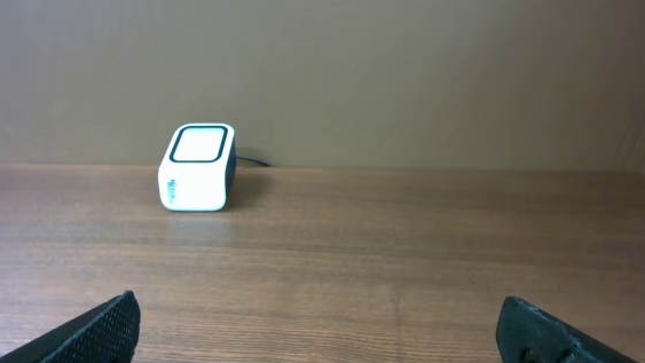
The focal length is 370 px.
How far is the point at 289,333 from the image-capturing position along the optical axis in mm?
318

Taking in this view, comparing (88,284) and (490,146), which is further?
(490,146)

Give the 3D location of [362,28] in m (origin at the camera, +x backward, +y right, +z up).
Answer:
(-0.539, 0.059, 0.224)

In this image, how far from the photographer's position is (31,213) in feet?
1.631

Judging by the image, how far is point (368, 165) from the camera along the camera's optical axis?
2.090 ft

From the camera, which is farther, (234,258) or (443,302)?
(234,258)

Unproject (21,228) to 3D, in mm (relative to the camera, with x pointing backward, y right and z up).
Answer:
(-465, -383, -60)

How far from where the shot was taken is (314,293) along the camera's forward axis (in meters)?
0.363

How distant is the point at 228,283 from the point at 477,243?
0.941 feet

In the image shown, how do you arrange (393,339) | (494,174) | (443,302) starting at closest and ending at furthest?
(393,339)
(443,302)
(494,174)

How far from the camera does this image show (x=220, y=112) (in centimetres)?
60.4

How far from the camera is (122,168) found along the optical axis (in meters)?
0.630

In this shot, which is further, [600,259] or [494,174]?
[494,174]

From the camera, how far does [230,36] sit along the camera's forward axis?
55.0 cm

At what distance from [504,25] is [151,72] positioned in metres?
0.536

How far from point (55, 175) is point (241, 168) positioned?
12.03 inches

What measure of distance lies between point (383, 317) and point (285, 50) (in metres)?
0.404

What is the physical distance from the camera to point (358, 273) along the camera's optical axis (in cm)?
39.0

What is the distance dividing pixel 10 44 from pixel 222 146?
1.260ft

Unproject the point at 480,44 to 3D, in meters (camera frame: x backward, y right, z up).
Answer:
(-0.544, 0.233, 0.202)

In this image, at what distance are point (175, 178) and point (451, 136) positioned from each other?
42.8 cm

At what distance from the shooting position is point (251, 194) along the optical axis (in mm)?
549

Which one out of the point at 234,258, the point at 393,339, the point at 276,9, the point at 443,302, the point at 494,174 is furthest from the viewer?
the point at 494,174
